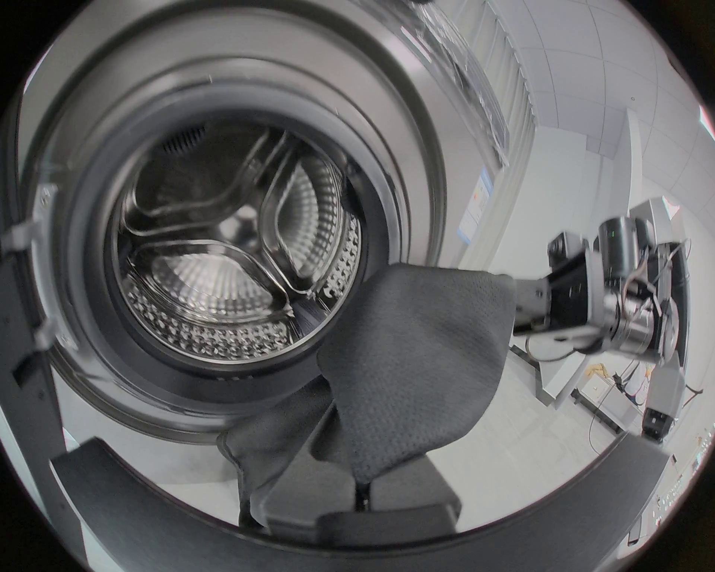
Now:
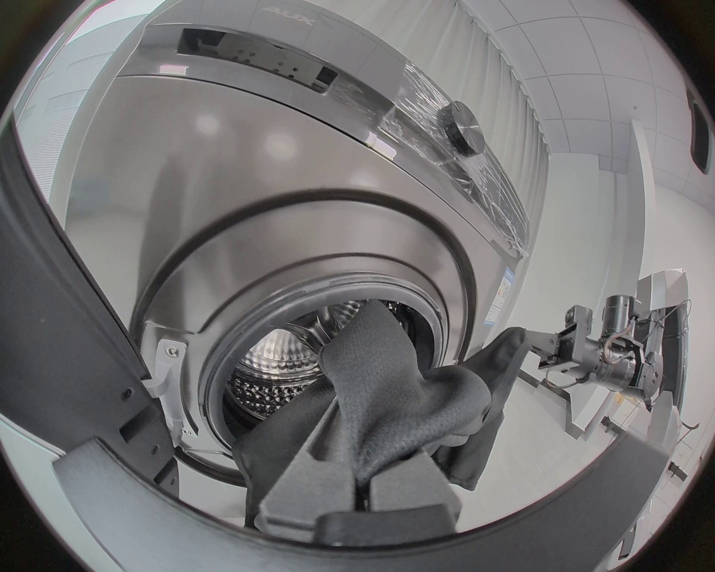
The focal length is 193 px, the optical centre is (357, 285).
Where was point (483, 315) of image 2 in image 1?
[455, 221]
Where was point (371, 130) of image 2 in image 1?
out of view
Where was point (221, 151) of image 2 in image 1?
out of view
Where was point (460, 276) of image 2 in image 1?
[420, 140]
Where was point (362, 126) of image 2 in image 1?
out of view
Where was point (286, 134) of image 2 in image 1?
out of view
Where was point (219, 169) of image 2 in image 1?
out of view
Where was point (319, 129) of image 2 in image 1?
out of view
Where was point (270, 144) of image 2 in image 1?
out of view
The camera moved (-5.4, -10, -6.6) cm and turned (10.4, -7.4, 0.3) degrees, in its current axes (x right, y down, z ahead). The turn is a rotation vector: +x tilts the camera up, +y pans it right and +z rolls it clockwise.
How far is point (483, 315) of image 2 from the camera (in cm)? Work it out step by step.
Match in image 1: (455, 221)
Lens distortion: too large to triangulate
Depth ≈ 29.5 cm
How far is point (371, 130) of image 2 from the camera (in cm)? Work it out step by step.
Match in image 1: out of view, so can't triangulate
Depth ≈ 11.8 cm
